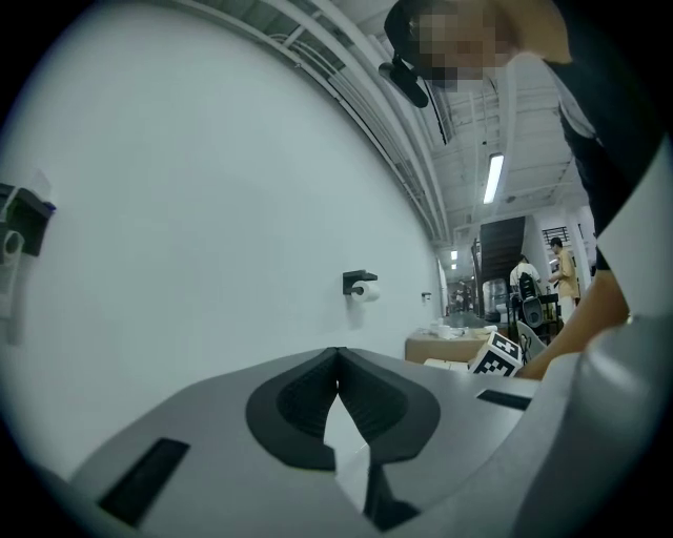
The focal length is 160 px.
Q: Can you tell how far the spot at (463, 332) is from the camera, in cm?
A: About 116.0 centimeters from the camera.
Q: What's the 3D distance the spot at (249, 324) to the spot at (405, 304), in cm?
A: Just about 131.3 centimeters.
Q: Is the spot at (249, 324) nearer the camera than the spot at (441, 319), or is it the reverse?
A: Going with the spot at (249, 324).
